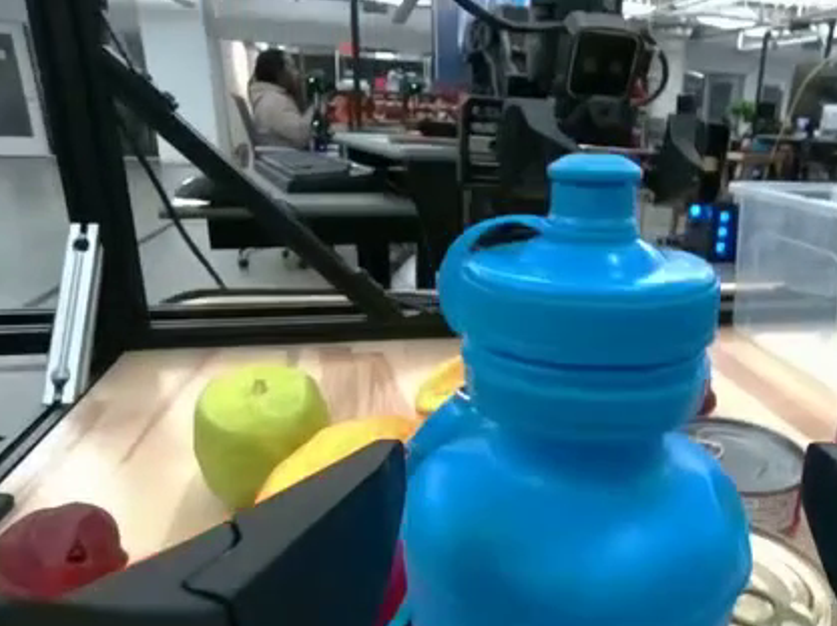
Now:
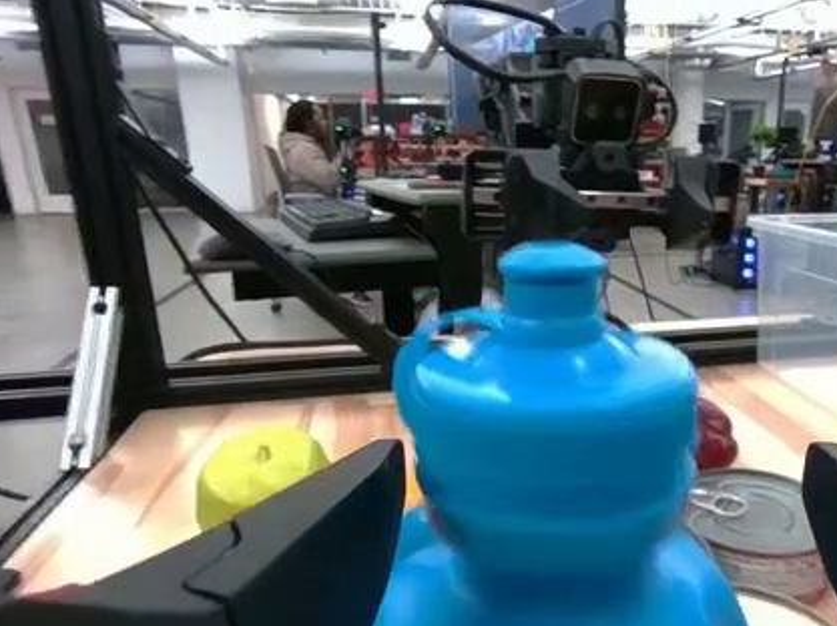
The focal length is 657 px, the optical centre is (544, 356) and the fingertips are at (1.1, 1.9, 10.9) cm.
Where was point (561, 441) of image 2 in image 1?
[599, 320]
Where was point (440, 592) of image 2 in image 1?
[473, 465]
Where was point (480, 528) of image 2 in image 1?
[521, 399]
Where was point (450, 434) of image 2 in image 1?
[499, 312]
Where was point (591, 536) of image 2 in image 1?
[621, 410]
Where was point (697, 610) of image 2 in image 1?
[707, 493]
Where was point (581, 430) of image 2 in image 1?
[617, 312]
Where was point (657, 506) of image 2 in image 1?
[680, 388]
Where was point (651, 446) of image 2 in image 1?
[677, 331]
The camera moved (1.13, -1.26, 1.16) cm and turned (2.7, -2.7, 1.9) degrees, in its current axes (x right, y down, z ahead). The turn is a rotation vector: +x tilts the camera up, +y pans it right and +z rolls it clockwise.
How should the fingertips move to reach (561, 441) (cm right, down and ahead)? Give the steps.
Same point in image 1: (599, 320)
Lens distortion: small
With the camera's turn undone = (599, 320) rotated by (-2.7, 2.7, -1.9) degrees = (629, 349)
Disparity in y = 349 - 441 = -92 px
Pixels from centre = 349 - 356 = -7 px
Depth = (focal length * move down - pixels from centre * move ahead) / disparity = (657 * (-1.26) - (-7) * 1.16) / (-92) = (-827.82 - (-8.12)) / (-92) = -819.7 / (-92) = 8.9 cm
Right of the camera = (x - centre x) * depth / focal length = (561 - 544) * 8.9 / 657 = 0.2 cm
Down from the camera = (y - centre y) * depth / focal length = (441 - 356) * 8.9 / 657 = 1.2 cm
Offset = (right, down, depth) - fingertips = (0.2, 1.2, 8.9) - (1.1, 1.9, 10.9) = (-0.9, -0.7, -2.0) cm
Between the fingers? maybe
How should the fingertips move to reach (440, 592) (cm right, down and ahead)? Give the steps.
Same point in image 1: (473, 465)
Lens distortion: small
With the camera's turn undone = (473, 465) rotated by (-2.7, 2.7, -1.9) degrees = (508, 498)
Disparity in y = 498 - 592 = -94 px
Pixels from centre = 498 - 356 = 142 px
Depth = (focal length * move down - pixels from centre * move ahead) / disparity = (657 * (-1.26) - 142 * 1.16) / (-94) = (-827.82 - 164.72) / (-94) = -992.54 / (-94) = 10.6 cm
Right of the camera = (x - centre x) * depth / focal length = (440 - 544) * 10.6 / 657 = -1.7 cm
Down from the camera = (y - centre y) * depth / focal length = (592 - 356) * 10.6 / 657 = 3.8 cm
Offset = (right, down, depth) - fingertips = (-1.7, 3.8, 10.6) - (1.1, 1.9, 10.9) = (-2.8, 1.9, -0.3) cm
Between the fingers? maybe
